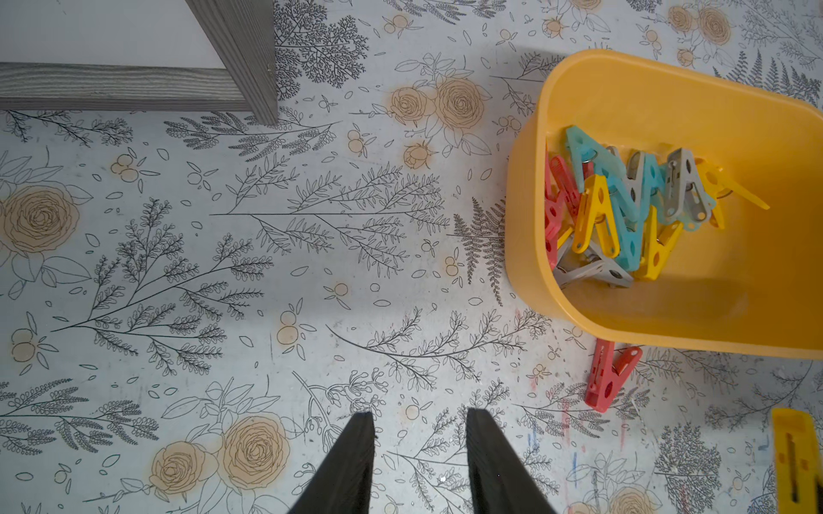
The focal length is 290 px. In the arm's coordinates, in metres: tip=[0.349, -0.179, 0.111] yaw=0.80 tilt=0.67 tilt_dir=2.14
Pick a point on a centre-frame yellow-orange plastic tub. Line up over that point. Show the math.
Centre-frame yellow-orange plastic tub: at (733, 297)
Spot straight below the gripper: (388, 366)
Error right in the image ≈ 0.285 m
Error up in the image ≈ 0.043 m
Image right, in the arm's axes = (cos(yaw), sin(yaw)) = (cos(0.80), sin(0.80)) = (0.697, 0.717)
Image up, in the arm's axes = (-sin(yaw), cos(yaw)) = (-0.717, 0.697)
Move = error right × image right + error up × image up = 0.285 × (0.697, 0.717) + 0.043 × (-0.717, 0.697) = (0.168, 0.234) m
Target = tip + move = (0.349, -0.179) + (0.168, 0.234) = (0.517, 0.055) m
Length of the move = √(0.168² + 0.234²) = 0.288 m
Already lined up (within 0.02 m)? 0.288 ≥ 0.02, so no
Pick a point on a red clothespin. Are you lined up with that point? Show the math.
Red clothespin: at (607, 377)
Spot straight below the gripper: (388, 366)
Error right in the image ≈ 0.152 m
Error up in the image ≈ -0.010 m
Image right, in the arm's axes = (cos(yaw), sin(yaw)) = (cos(0.80), sin(0.80)) = (0.697, 0.717)
Image up, in the arm's axes = (-sin(yaw), cos(yaw)) = (-0.717, 0.697)
Move = error right × image right + error up × image up = 0.152 × (0.697, 0.717) + (-0.010) × (-0.717, 0.697) = (0.113, 0.102) m
Target = tip + move = (0.349, -0.179) + (0.113, 0.102) = (0.462, -0.077) m
Length of the move = √(0.113² + 0.102²) = 0.152 m
Lined up (within 0.02 m)? 0.152 ≥ 0.02, so no
